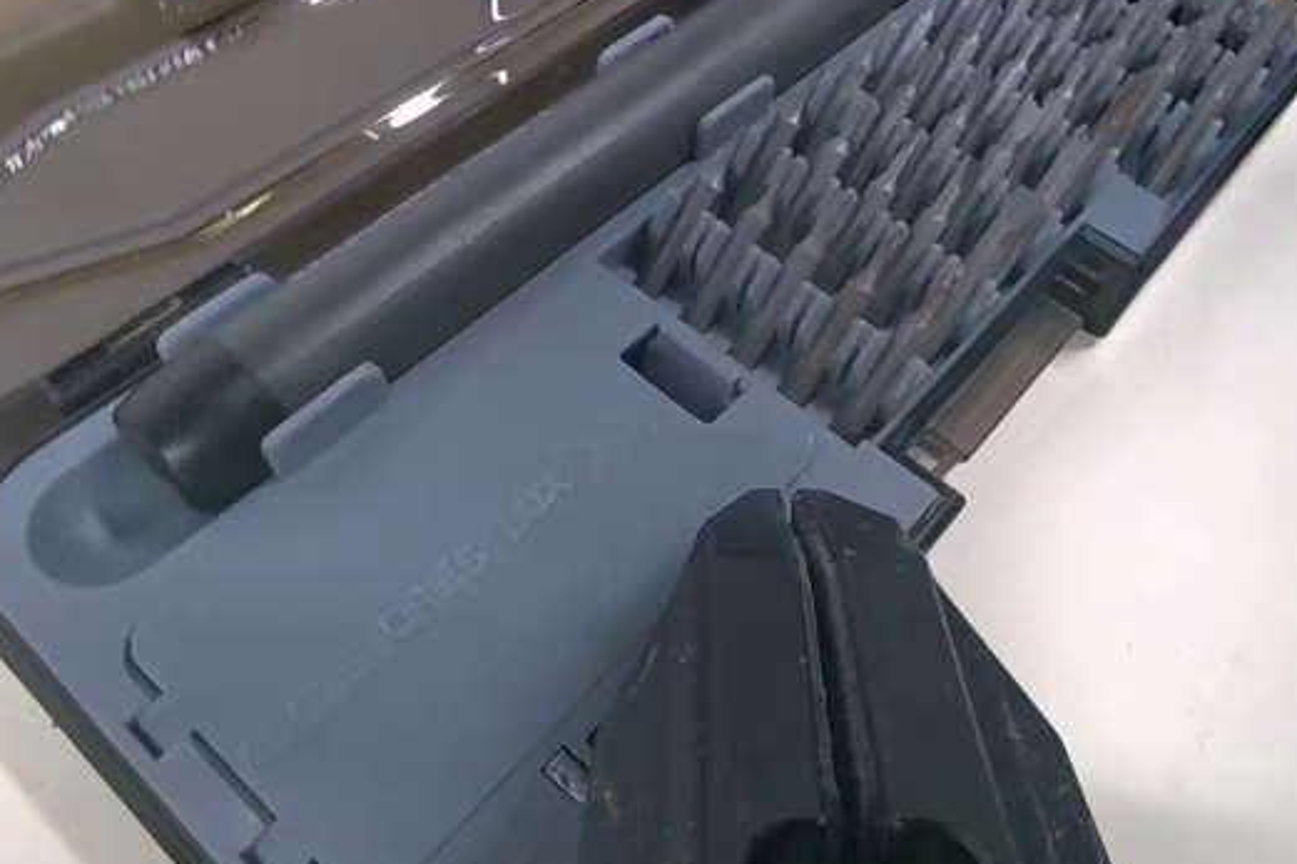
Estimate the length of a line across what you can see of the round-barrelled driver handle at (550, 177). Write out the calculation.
Real span ≈ 1.6 cm
Edges: (516, 132), (589, 230)
Span in pixels = √((589 − 516)² + (230 − 132)²) = 122 px
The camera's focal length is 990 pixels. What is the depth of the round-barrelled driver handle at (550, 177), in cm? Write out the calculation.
Distance from the camera = focal length × real span / span in pixels = 990 × 1.6 / 122 = 13.0 cm
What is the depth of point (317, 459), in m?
0.11
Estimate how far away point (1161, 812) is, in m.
0.11
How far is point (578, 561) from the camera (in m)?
0.10
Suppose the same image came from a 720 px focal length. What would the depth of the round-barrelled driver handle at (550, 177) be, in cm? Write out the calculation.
Distance from the camera = focal length × real span / span in pixels = 720 × 1.6 / 122 = 9.4 cm
